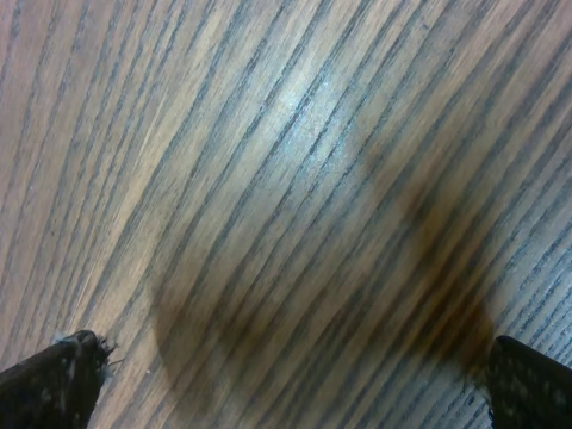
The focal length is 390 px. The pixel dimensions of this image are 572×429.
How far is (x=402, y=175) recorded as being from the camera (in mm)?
95

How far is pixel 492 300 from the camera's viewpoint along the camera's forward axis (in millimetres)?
95

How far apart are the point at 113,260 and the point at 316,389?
0.072m

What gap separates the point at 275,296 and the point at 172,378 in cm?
4.6

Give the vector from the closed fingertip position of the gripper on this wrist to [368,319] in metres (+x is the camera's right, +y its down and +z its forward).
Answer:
(0.019, -0.006, 0.009)

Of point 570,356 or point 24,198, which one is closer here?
point 570,356

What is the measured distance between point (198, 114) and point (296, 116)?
0.027 meters

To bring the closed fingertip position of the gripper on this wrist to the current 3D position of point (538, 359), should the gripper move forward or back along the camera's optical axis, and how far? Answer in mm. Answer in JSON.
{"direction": "back", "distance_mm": 19}

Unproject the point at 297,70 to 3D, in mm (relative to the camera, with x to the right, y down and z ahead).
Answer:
(3, -37, 98)

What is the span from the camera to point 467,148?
0.295 ft

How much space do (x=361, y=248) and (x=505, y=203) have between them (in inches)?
1.43

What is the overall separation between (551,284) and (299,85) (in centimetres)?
7.9

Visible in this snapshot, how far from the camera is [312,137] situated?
0.327 feet

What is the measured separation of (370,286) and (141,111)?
8.0 cm

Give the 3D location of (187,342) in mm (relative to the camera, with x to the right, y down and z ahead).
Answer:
(-30, 39, 119)

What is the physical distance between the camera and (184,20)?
0.103 metres

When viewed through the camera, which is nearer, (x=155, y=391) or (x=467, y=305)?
(x=467, y=305)

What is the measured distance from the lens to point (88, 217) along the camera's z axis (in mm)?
121

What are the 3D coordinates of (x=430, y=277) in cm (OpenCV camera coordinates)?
(3.7, 1.6, 9.8)

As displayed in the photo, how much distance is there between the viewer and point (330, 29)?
9.4 centimetres

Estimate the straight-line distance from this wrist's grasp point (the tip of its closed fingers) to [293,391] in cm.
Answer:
2.5

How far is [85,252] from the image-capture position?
12.3cm

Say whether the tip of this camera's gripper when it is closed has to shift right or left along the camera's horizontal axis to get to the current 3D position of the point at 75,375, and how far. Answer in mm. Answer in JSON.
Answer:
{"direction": "left", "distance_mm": 48}

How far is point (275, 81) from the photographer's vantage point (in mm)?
100

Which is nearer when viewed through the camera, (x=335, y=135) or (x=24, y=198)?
(x=335, y=135)
